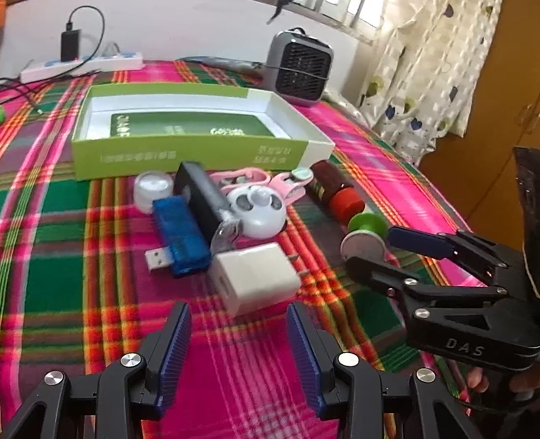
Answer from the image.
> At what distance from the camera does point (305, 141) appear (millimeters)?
245 millimeters
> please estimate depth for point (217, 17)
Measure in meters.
0.508 meters
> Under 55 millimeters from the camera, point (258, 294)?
no
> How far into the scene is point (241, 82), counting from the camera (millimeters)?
487 millimeters
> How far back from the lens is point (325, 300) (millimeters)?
162 millimeters
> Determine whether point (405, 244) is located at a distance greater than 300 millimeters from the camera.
no
